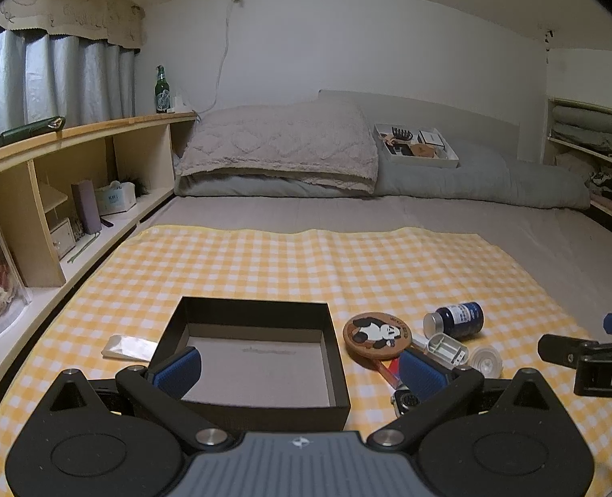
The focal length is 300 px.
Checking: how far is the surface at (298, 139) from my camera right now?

Approximately 102.7 cm.

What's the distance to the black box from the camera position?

Approximately 39.7 cm.

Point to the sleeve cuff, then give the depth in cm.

No sleeve cuff in view, so I can't say.

